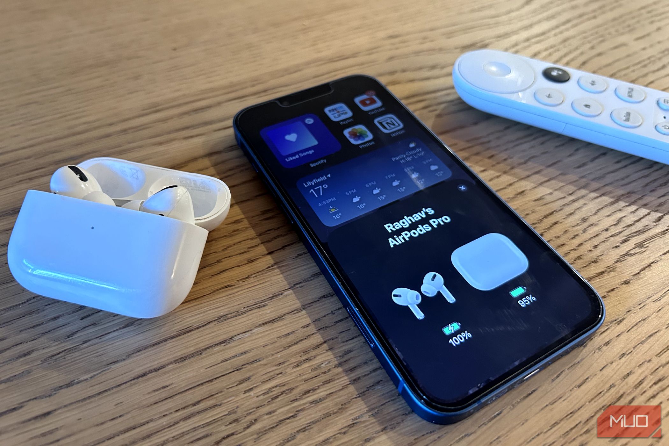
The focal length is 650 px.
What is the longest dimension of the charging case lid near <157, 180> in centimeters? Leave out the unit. 5.5
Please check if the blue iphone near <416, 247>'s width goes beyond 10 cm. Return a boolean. false
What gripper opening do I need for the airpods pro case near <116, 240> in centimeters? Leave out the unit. 6.8
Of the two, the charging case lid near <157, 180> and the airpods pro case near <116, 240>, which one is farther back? charging case lid
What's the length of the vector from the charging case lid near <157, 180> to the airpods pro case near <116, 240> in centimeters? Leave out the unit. 3.9
